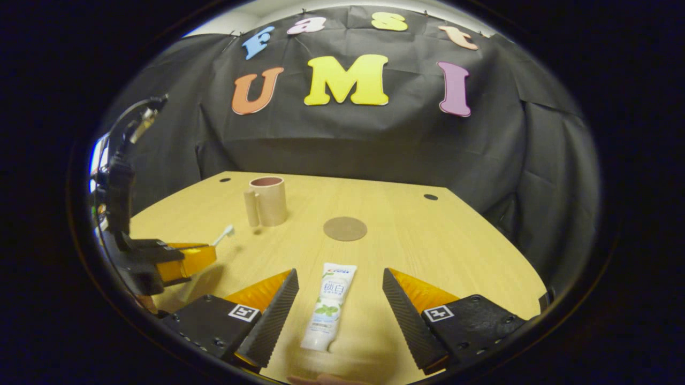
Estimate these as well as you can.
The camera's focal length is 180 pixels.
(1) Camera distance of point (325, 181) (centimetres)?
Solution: 64.7 cm
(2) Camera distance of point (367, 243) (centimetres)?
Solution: 30.7 cm
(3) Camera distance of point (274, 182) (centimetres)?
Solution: 36.8 cm
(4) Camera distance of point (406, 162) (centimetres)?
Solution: 62.5 cm
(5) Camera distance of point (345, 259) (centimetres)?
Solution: 26.2 cm
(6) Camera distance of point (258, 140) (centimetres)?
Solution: 66.2 cm
